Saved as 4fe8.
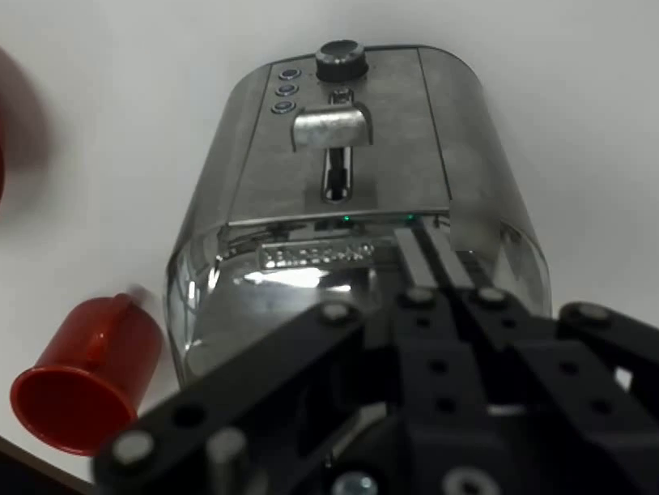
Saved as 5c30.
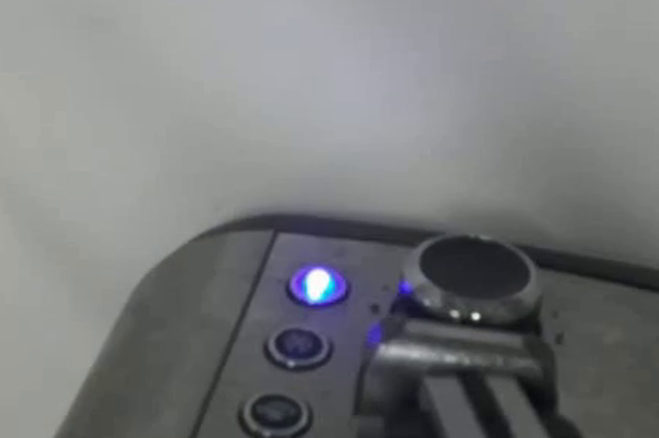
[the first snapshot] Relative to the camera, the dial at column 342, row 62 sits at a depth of 28.0 cm.
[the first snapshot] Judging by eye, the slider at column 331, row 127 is 22.3 cm from the camera.
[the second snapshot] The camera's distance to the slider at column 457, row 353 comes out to 17.4 cm.
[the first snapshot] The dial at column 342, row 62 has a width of 2.4 cm.
